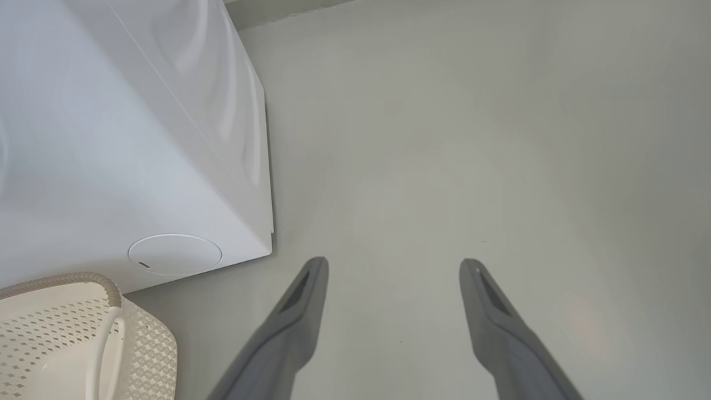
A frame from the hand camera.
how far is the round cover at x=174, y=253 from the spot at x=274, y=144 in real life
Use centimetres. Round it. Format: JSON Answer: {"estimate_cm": 32}
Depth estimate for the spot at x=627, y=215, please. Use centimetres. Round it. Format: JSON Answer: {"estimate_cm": 47}
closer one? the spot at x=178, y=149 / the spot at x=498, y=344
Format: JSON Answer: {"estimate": "spot at x=498, y=344"}
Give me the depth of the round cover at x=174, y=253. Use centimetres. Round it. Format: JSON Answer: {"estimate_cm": 46}
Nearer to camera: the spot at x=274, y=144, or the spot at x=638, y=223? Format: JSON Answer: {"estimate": "spot at x=638, y=223"}
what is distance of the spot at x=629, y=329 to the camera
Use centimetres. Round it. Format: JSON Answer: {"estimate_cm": 37}
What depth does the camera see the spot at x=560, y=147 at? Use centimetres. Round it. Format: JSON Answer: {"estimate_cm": 57}
